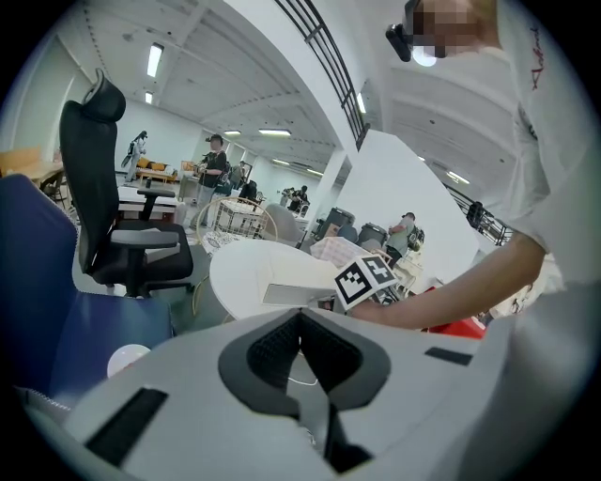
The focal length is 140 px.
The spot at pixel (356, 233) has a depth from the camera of 9 ft.
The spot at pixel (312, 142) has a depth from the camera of 12 ft.
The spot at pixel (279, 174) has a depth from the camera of 20 ft.
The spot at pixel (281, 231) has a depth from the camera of 4 ft.
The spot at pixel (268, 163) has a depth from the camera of 20 ft.
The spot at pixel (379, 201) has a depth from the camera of 11 ft.
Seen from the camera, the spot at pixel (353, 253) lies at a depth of 4 ft.
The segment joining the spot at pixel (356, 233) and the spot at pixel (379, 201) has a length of 5 ft.
